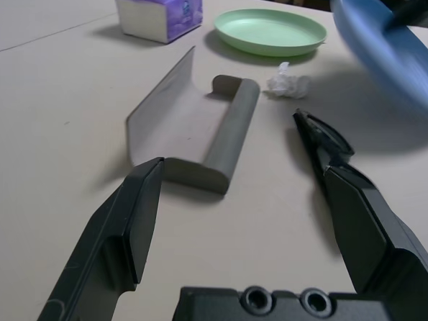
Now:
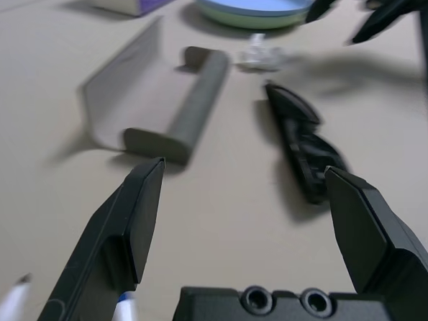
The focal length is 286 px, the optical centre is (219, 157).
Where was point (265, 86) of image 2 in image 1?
[294, 114]
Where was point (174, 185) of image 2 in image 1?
[212, 215]
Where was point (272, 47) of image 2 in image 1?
[298, 76]
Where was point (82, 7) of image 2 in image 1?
[112, 34]
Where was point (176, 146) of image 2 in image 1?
[215, 176]
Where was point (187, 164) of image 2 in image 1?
[225, 194]
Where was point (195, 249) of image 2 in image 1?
[239, 282]
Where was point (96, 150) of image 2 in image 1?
hidden
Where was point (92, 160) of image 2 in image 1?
hidden
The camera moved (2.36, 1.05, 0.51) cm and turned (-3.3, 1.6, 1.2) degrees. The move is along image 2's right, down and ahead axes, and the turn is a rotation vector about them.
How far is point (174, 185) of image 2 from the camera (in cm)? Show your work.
Match in image 1: (212, 215)
Lens distortion: small
Corrected for the turn = (212, 215) rotated by (3.3, -1.6, -1.2) degrees = (205, 198)
Shift in x = 205 - 174 = 31 px
Pixels from centre = 205 - 219 = -14 px
Depth = (focal length * move right - pixels from centre * move ahead) / shift = (286 * 2.36 - (-14) * 0.51) / 31 = (674.96 - (-7.14)) / 31 = 682.1 / 31 = 22.0 cm
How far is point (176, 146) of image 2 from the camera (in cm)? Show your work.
Match in image 1: (215, 176)
Lens distortion: small
Corrected for the turn = (215, 176) rotated by (3.3, -1.6, -1.2) degrees = (207, 160)
Shift in x = 207 - 176 = 31 px
Pixels from centre = 207 - 219 = -12 px
Depth = (focal length * move right - pixels from centre * move ahead) / shift = (286 * 2.36 - (-12) * 0.51) / 31 = (674.96 - (-6.12)) / 31 = 681.08 / 31 = 22.0 cm
